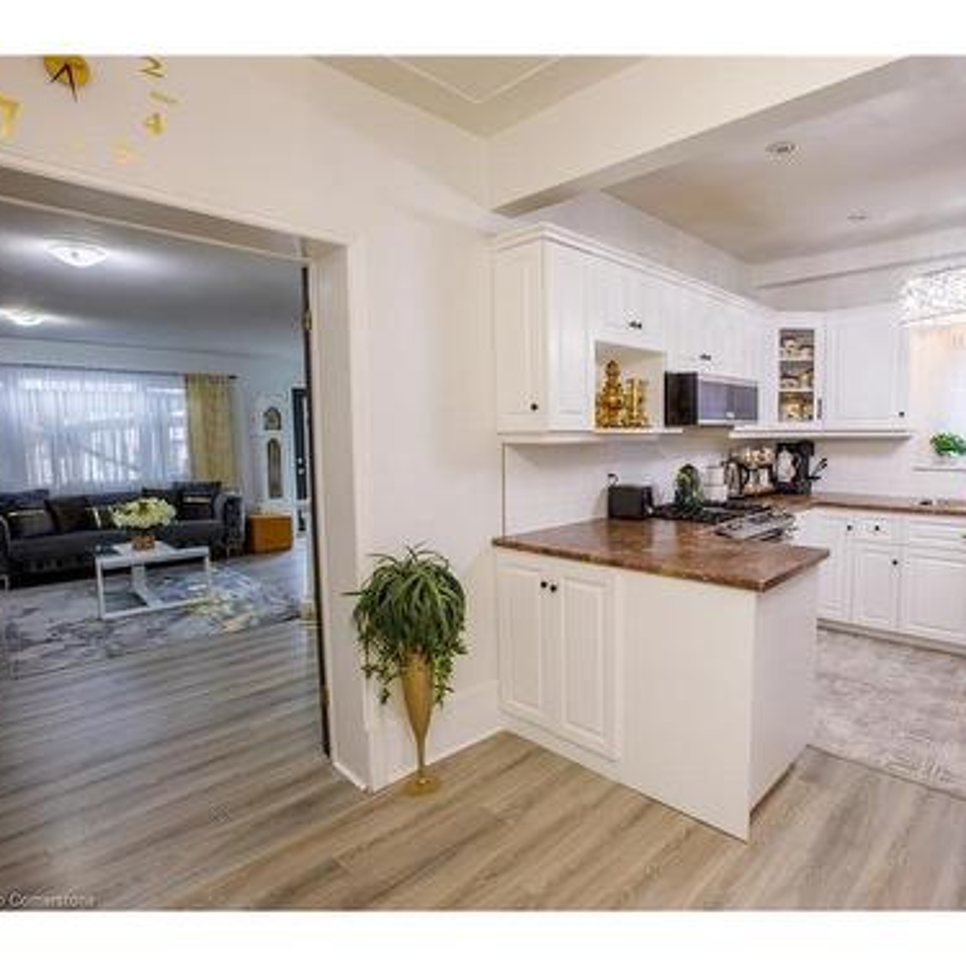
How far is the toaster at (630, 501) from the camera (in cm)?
324.3
